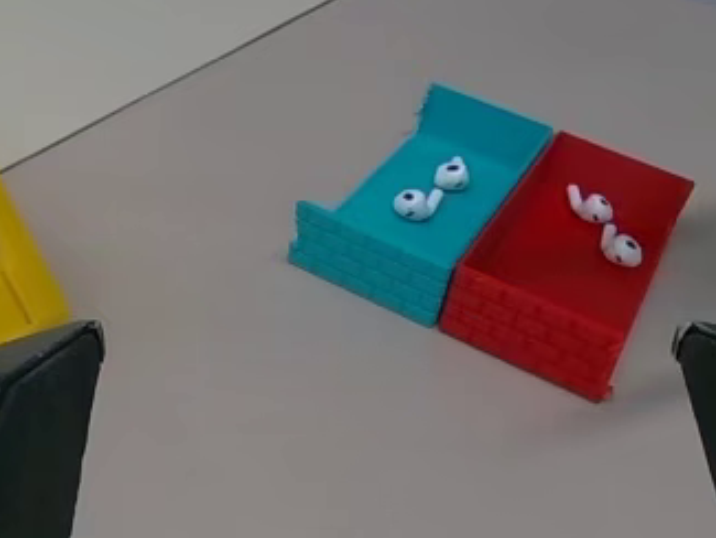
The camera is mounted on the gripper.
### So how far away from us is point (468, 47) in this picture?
The camera is separated from point (468, 47) by 57.0 cm.

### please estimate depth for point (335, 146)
Point (335, 146) lies at roughly 45.5 cm from the camera.

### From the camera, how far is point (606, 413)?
Point (606, 413) is at a depth of 33.2 cm.

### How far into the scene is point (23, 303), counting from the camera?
The photo places point (23, 303) at a depth of 28.5 cm.

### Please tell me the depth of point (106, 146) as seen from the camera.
Relative to the camera, point (106, 146) sits at a depth of 42.1 cm.

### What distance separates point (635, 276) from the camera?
Looking through the camera, point (635, 276) is about 39.7 cm away.

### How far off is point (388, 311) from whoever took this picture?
The camera is separated from point (388, 311) by 36.2 cm.

